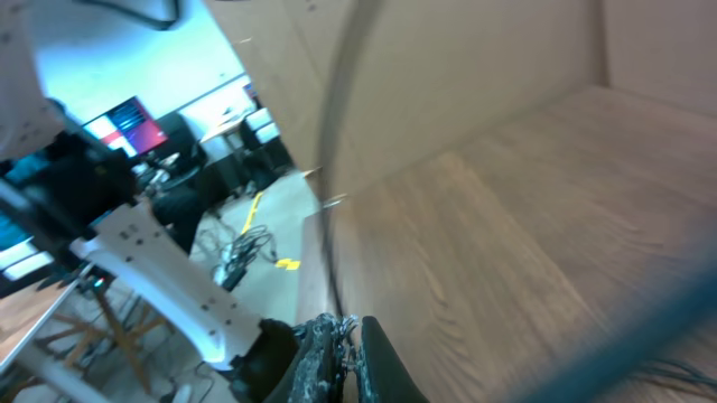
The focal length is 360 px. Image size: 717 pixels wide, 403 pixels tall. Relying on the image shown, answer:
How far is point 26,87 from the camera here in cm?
26.8

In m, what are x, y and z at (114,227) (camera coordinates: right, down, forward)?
(-0.228, 0.027, 0.342)

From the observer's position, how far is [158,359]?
2.333m

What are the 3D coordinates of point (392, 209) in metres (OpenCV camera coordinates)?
(0.085, 0.024, 0.832)

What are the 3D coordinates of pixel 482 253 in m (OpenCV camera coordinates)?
(0.208, 0.089, 0.596)

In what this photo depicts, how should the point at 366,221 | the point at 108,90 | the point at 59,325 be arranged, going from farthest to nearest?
the point at 108,90
the point at 59,325
the point at 366,221

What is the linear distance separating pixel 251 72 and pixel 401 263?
539 millimetres

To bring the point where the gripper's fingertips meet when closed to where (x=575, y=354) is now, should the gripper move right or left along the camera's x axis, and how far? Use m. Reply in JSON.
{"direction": "right", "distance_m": 0.248}

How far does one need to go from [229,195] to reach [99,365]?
2206mm

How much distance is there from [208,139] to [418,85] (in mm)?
3825

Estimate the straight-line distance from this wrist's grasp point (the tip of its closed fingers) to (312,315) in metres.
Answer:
0.593

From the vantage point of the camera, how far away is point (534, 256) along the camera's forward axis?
1.780 ft

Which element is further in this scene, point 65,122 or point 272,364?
point 272,364

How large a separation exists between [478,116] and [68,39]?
457.3cm

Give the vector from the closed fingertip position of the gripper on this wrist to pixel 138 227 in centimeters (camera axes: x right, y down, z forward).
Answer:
(-21.4, -0.7, 26.2)

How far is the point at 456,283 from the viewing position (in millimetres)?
568

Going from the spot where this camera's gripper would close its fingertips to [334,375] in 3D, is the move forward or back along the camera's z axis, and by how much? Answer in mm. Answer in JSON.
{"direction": "back", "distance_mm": 30}

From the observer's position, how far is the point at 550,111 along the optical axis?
2.904 ft

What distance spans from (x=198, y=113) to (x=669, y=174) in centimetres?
448.3

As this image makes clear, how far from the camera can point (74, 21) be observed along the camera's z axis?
3.682 m

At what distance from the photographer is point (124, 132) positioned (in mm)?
3056

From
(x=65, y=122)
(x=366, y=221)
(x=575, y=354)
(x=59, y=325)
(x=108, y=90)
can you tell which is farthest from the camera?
(x=108, y=90)

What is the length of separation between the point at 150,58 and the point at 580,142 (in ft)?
14.447

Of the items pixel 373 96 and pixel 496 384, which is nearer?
pixel 496 384

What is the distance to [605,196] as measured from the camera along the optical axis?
1.900ft

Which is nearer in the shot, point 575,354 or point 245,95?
point 575,354

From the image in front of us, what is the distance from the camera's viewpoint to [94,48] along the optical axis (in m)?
3.806
